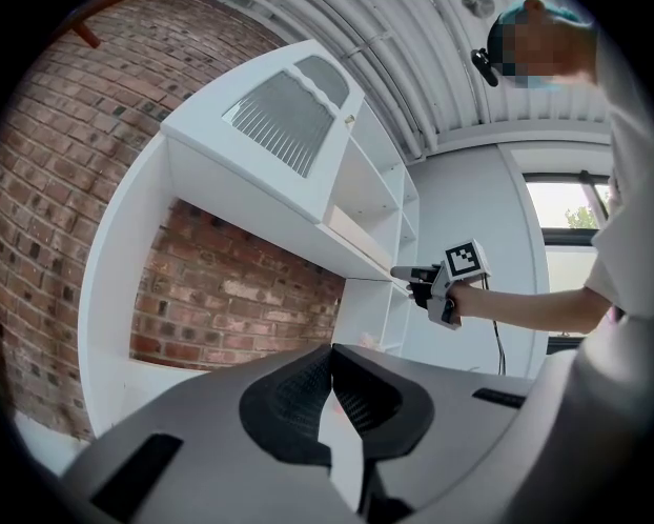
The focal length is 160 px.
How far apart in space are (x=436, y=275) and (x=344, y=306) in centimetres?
47.0

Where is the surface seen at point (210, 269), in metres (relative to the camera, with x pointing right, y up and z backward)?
(-0.349, -0.023, -0.417)

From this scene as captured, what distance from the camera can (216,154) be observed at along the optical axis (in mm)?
165

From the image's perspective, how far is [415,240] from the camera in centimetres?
81.7

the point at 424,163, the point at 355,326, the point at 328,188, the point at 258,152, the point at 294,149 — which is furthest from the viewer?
the point at 424,163

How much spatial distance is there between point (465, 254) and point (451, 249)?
1.03 inches

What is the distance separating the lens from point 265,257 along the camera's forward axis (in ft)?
1.788

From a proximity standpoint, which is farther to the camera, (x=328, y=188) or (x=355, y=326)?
(x=355, y=326)

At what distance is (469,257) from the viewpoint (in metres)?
0.218

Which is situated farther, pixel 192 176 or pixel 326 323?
pixel 326 323

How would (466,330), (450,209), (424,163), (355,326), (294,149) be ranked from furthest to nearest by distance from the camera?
1. (424,163)
2. (450,209)
3. (466,330)
4. (355,326)
5. (294,149)

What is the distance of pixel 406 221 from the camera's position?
2.317 ft

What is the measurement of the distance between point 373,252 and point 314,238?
190 mm

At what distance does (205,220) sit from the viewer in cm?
40.2

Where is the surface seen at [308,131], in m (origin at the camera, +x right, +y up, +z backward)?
(-0.039, 0.276, -0.279)

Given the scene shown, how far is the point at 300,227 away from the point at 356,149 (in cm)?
32.1

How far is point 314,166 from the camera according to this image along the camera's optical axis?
0.931ft

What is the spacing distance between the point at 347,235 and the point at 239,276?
0.368 meters

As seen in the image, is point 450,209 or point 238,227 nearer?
point 238,227

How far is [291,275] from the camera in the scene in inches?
24.54

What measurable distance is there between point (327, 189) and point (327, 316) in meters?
0.621

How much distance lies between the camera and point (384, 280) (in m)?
0.594

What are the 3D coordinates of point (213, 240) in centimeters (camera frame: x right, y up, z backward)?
(-34.2, 6.6, -42.3)
